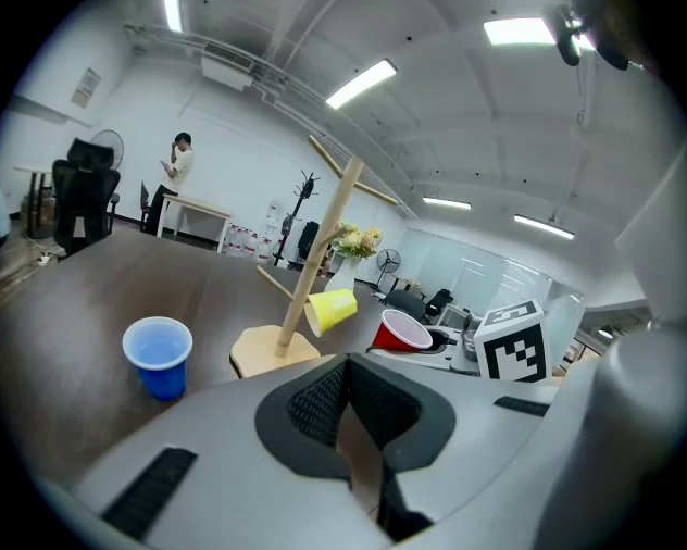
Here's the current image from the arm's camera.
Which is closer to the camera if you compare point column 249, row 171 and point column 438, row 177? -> Point column 249, row 171
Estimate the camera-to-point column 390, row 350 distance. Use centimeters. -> Approx. 17 centimetres
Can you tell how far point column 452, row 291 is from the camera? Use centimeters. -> Approx. 380 centimetres
